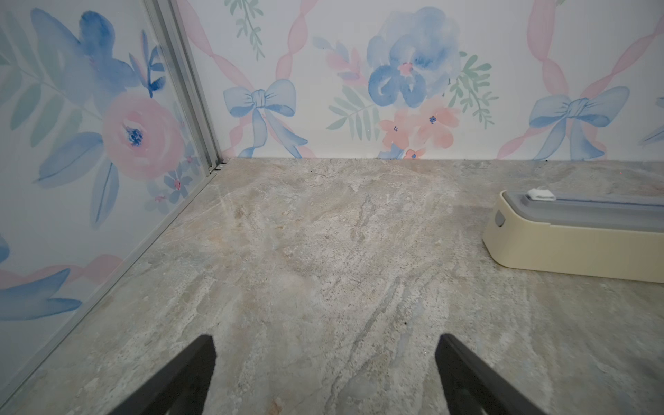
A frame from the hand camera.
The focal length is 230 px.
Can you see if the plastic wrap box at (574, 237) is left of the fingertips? No.
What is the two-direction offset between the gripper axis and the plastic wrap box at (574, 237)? It's 218 millimeters right and 23 millimeters down in the gripper's frame.
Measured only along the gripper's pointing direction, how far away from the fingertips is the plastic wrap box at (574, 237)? 111 millimeters or so.
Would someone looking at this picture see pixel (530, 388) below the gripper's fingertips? Yes.
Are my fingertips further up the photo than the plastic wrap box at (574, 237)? No.
